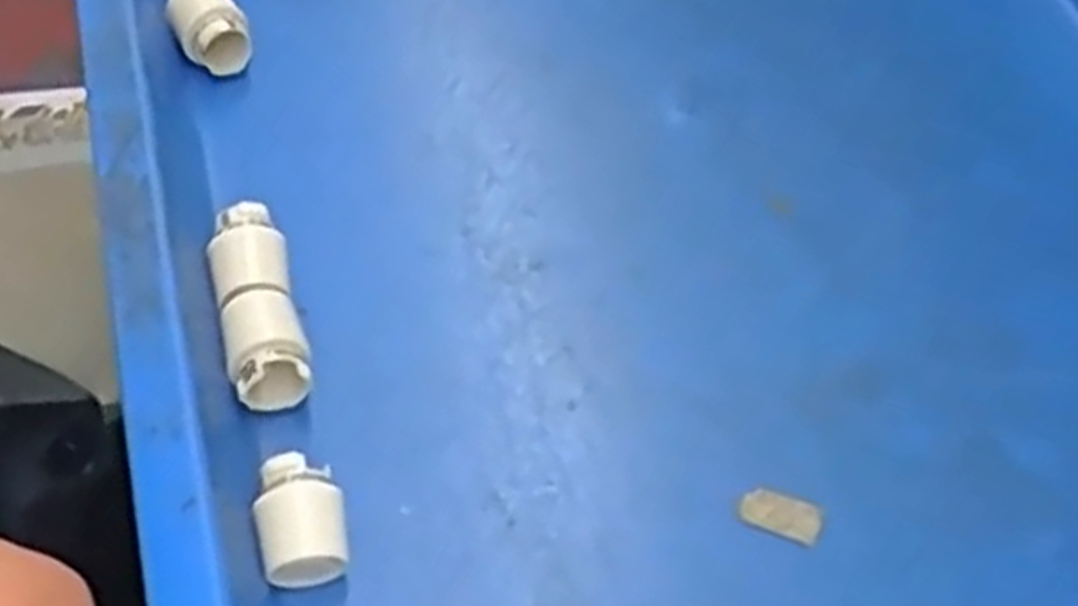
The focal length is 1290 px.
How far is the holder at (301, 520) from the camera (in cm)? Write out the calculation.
Edge pixels: (297, 451), (297, 590)
True span ~ 3.3 cm
Apparent span = 590 - 451 = 139 px
Distance = focal length * true span / apparent span = 1290 * 3.3 / 139 = 30.6 cm
